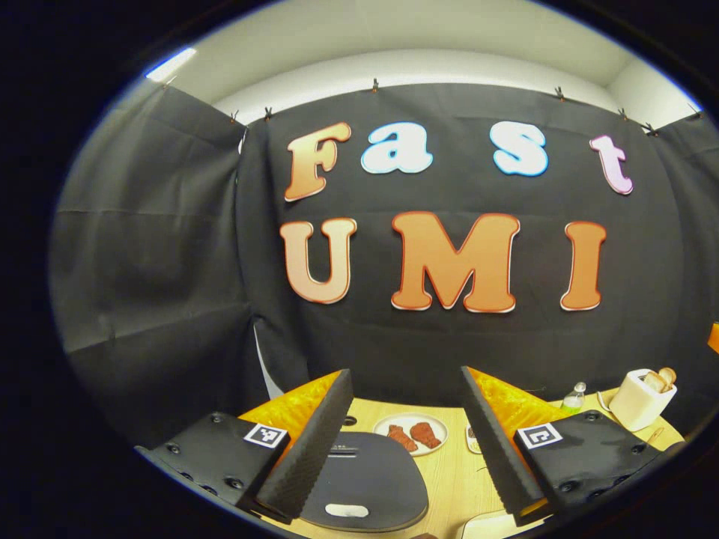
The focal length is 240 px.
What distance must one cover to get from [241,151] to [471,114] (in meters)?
1.026

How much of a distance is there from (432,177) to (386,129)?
0.280 metres

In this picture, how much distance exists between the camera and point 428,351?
2.096 feet

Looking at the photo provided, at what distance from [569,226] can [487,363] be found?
508mm

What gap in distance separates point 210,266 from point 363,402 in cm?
78.2

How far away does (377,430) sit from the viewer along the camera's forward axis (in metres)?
0.511

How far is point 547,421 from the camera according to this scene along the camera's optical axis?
0.185 ft

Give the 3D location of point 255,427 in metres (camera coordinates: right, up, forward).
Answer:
(-0.045, -0.069, 0.069)

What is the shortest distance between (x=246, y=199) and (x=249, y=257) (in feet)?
0.959

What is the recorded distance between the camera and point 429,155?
2.050ft

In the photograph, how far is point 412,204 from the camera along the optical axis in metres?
0.648

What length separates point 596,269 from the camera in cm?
41.4

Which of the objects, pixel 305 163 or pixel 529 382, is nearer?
pixel 529 382

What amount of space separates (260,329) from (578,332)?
1204mm

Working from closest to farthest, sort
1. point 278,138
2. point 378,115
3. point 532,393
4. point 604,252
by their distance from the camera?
point 604,252 < point 532,393 < point 378,115 < point 278,138

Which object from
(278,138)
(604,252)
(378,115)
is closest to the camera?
(604,252)

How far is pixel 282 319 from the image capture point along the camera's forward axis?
98.1cm

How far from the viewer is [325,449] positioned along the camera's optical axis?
8.3cm

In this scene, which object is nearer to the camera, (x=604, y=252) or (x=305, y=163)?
(x=604, y=252)

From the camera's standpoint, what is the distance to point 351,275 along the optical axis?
0.742 m

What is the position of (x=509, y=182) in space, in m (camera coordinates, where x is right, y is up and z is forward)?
(0.398, 0.280, 0.520)

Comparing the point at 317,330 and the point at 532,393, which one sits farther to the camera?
the point at 317,330

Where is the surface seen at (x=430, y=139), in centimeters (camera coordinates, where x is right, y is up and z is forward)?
(20.1, 46.7, 62.3)
